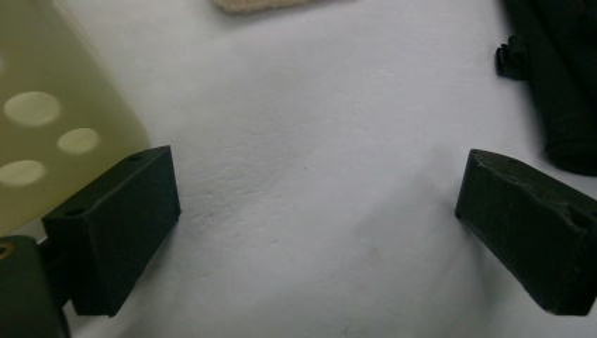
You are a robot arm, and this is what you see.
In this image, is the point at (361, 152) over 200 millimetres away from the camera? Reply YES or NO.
NO

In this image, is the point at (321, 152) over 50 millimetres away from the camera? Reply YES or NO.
YES

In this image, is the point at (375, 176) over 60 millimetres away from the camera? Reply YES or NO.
YES

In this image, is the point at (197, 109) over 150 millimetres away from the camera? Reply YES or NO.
NO

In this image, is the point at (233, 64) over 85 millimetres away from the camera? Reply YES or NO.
YES

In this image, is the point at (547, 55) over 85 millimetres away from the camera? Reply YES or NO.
YES

